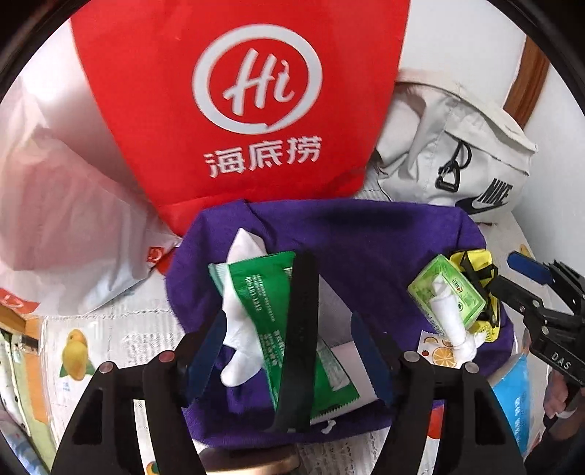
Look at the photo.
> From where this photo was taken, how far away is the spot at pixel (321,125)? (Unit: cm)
15.8
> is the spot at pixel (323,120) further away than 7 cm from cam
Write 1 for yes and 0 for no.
1
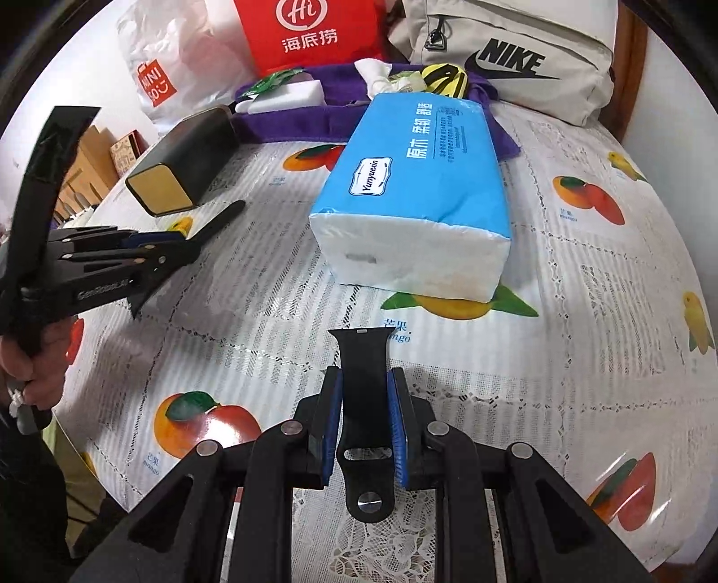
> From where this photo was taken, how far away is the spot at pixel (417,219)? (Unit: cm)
10.4
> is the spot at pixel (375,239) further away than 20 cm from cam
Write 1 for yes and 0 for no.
0
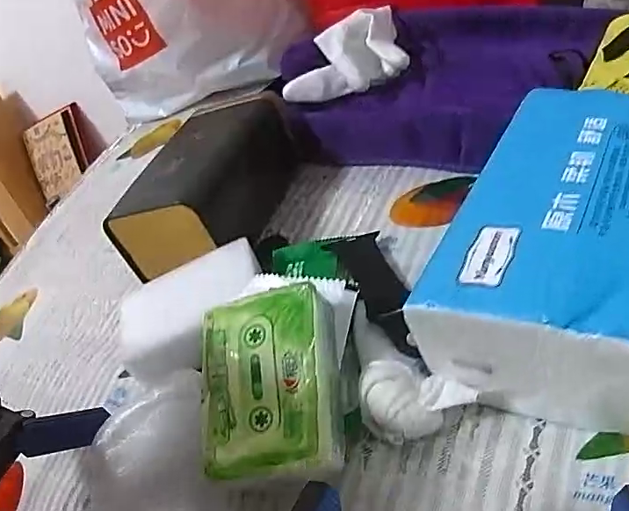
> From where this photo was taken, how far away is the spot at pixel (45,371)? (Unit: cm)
34.3
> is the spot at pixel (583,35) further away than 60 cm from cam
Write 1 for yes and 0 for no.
0
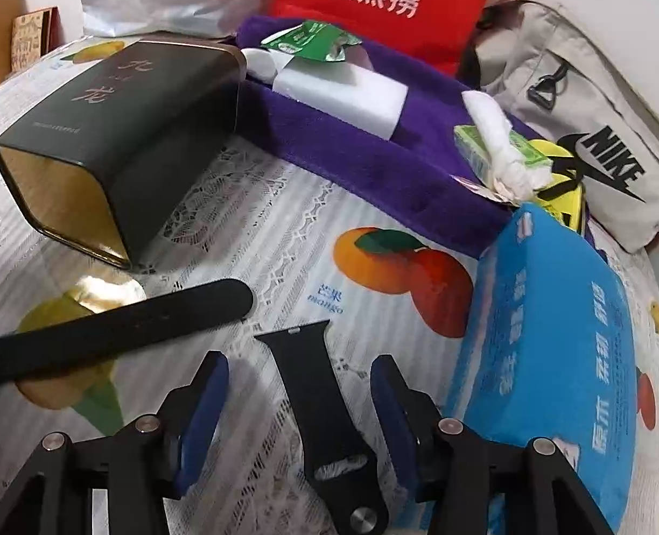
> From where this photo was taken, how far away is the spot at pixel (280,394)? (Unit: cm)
12.1
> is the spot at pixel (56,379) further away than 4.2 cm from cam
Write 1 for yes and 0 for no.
1
